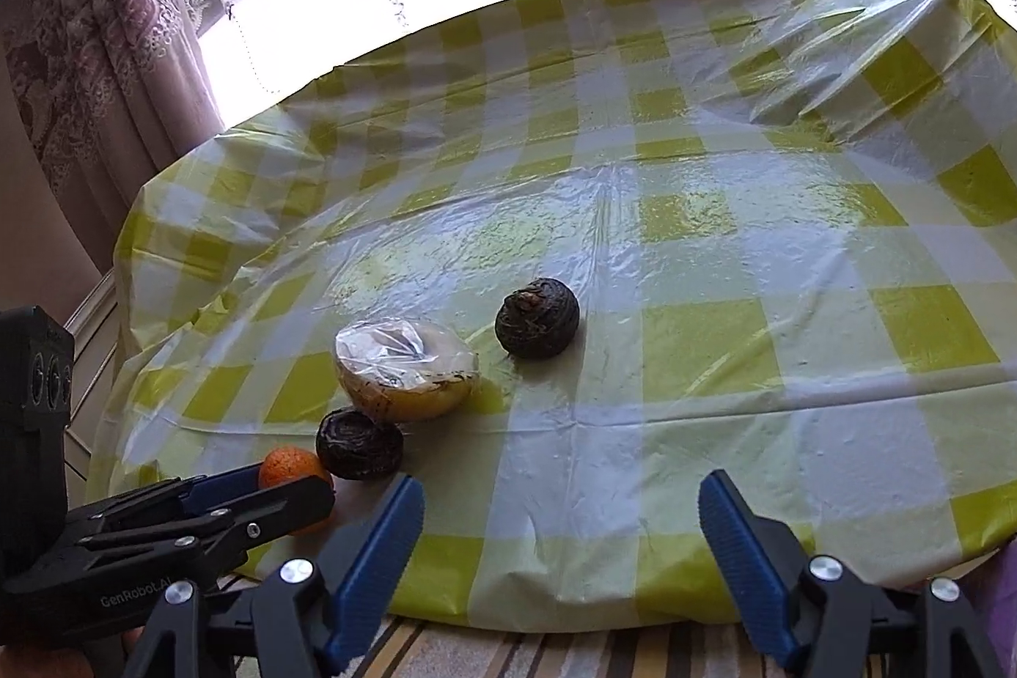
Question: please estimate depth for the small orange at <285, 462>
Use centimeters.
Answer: roughly 15.8 centimeters

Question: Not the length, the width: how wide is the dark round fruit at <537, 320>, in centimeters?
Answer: roughly 3.9 centimeters

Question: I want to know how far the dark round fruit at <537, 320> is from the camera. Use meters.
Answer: roughly 0.196 meters

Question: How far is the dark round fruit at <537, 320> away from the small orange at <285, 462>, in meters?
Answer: roughly 0.125 meters

